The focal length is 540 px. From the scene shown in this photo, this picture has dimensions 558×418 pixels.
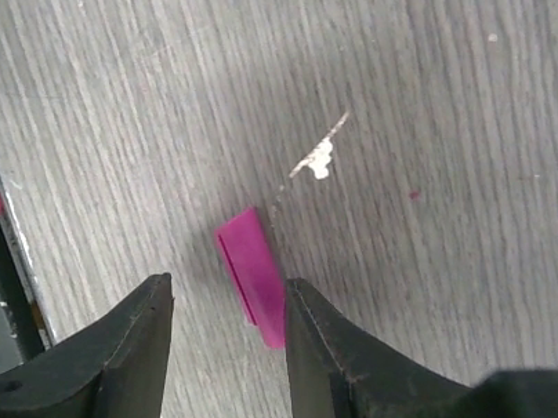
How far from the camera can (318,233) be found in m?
0.159

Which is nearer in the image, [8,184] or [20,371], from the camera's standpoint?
[20,371]

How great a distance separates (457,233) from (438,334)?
0.102 feet

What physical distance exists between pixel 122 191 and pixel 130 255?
0.021 m

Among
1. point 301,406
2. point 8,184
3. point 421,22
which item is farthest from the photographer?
point 8,184

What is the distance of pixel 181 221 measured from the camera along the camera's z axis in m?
0.162

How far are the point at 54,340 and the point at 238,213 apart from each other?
0.080 m

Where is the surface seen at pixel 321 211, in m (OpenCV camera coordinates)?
(0.012, 0.001, 0.157)

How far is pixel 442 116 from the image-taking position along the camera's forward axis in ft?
0.485

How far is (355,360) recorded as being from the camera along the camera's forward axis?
86 millimetres

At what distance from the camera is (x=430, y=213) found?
0.154 meters

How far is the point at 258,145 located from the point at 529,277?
0.275ft

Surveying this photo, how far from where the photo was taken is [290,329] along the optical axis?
12.5cm

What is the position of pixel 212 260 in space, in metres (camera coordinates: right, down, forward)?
(-0.021, 0.016, 0.164)

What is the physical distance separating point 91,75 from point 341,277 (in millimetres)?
94

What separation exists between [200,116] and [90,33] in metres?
0.040

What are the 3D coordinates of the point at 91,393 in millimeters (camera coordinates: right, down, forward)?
(-24, 24, 68)

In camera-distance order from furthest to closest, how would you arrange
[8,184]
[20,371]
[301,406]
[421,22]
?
[8,184] > [421,22] > [301,406] > [20,371]

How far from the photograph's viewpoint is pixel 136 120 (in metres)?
0.157

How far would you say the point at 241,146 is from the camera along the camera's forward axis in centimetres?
15.5

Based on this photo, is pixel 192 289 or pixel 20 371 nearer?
pixel 20 371

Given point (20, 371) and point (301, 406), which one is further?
point (301, 406)

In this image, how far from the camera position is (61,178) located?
0.164m
